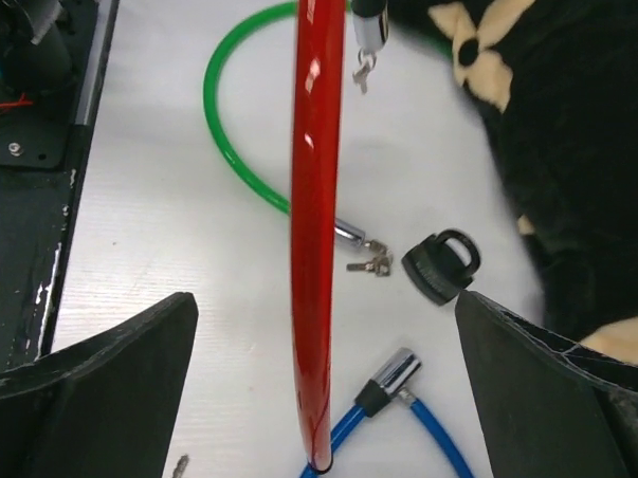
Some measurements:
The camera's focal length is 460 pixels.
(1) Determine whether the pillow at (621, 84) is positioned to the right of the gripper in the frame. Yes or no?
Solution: yes
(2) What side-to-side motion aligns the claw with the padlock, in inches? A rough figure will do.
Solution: right by 4 in
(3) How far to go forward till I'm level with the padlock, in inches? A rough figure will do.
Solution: ~6 in
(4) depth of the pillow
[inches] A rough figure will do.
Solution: ~14 in
